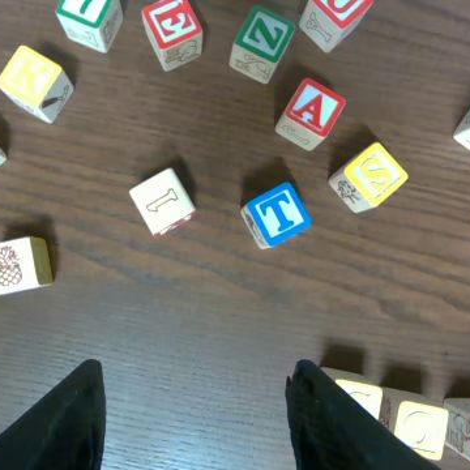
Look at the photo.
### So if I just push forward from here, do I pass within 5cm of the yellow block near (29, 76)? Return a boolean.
false

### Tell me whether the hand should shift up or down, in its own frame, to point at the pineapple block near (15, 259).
Down.

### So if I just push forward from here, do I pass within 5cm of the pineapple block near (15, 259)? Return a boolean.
false

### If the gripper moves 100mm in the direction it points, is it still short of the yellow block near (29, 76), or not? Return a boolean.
true

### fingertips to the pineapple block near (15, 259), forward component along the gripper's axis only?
Approximately 0.145m.

